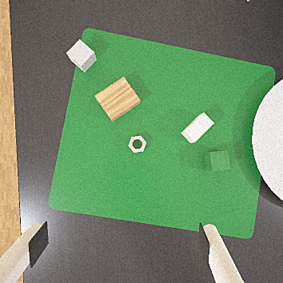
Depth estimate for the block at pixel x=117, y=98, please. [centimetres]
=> 38.6 cm
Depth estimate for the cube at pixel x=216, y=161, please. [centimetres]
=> 38.1 cm
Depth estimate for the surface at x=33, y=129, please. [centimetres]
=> 40.2 cm
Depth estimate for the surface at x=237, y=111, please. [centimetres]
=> 41.8 cm
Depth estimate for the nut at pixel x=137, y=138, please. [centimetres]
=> 39.4 cm
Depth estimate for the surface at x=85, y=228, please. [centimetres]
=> 39.7 cm
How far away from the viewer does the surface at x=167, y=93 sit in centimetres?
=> 41.4 cm
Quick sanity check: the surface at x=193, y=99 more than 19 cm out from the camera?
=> yep
